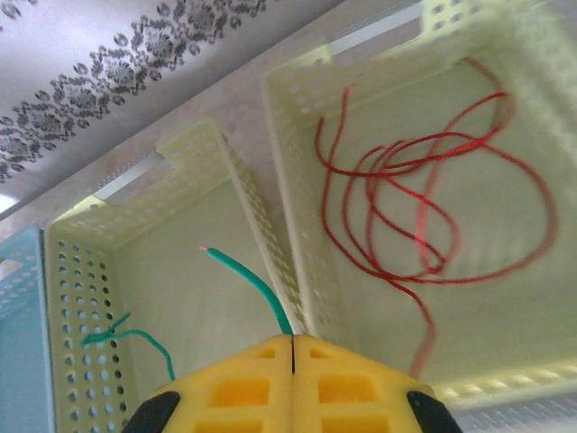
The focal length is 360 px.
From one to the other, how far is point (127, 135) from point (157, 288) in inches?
9.59

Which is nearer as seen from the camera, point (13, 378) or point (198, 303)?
point (198, 303)

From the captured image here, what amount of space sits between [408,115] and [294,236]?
179 mm

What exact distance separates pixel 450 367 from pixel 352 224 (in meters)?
0.136

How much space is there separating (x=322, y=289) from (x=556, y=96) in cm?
21.0

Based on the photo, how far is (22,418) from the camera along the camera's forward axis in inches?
15.08

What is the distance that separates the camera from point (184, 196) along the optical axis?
387mm

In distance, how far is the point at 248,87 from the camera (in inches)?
17.00

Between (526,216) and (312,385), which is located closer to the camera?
(312,385)

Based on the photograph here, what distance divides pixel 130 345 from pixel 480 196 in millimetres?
359

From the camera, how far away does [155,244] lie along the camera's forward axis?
39.6cm

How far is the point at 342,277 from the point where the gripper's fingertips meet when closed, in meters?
0.218

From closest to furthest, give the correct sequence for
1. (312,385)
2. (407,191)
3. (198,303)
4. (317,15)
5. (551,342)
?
(312,385) → (551,342) → (407,191) → (198,303) → (317,15)

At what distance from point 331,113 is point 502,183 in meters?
0.171

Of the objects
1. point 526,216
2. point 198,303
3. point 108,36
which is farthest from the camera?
point 108,36

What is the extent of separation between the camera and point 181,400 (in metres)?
0.062

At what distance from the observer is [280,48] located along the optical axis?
0.434 m

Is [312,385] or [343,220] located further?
[343,220]

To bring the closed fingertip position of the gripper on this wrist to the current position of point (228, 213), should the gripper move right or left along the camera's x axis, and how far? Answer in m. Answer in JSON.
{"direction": "left", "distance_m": 0.064}

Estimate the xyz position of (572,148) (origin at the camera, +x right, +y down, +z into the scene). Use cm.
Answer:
(19.7, -5.0, 24.4)

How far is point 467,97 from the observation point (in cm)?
31.7

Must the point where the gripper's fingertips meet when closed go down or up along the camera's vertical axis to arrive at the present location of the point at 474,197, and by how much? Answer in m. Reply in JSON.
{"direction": "up", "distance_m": 0.054}

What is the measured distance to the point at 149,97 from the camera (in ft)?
1.515

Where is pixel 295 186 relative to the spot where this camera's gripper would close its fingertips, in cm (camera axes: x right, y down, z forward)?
(0.5, -6.2, 18.9)

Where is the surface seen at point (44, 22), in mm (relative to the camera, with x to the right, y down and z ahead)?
(-246, -200, 354)

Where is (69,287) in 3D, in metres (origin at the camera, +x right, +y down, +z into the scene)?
(-0.211, 0.064, 0.339)

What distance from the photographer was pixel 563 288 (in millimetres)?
246
